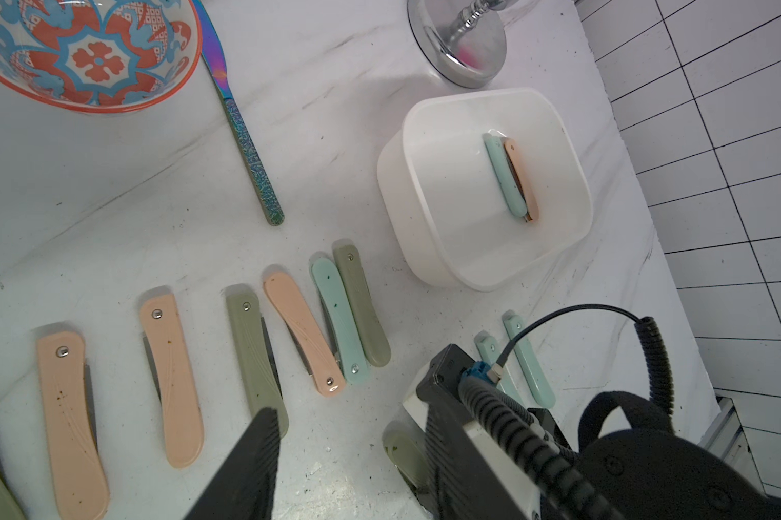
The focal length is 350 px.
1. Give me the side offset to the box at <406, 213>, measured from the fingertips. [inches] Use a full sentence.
Taken left-right from the claw, the box at <406, 213> is located 2.3 in to the right.
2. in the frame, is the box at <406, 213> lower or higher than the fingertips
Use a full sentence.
The box at <406, 213> is higher in the frame.
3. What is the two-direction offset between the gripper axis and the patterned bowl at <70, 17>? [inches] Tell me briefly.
It's 7.2 in to the left and 3.9 in up.
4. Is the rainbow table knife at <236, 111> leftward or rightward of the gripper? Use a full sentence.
To line up with the rainbow table knife at <236, 111>, the gripper must shift left.
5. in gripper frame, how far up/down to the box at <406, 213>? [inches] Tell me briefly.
The gripper should go 1.5 in down.
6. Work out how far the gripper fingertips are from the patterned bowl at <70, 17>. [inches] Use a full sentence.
The distance separating the patterned bowl at <70, 17> from the fingertips is 11.6 in.
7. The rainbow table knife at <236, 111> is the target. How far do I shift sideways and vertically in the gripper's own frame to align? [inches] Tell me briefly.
Go 3.3 in to the left and 1.5 in up.
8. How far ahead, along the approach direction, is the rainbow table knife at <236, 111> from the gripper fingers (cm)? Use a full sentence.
The approach-axis offset between the TCP and the rainbow table knife at <236, 111> is 22.8 cm.
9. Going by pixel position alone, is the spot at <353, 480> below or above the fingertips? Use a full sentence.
The spot at <353, 480> appears below the fingertips in the picture.
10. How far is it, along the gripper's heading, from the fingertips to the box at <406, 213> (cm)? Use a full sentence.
Depth-wise, along the approach, the box at <406, 213> lies in front of the fingers by 20.7 cm.
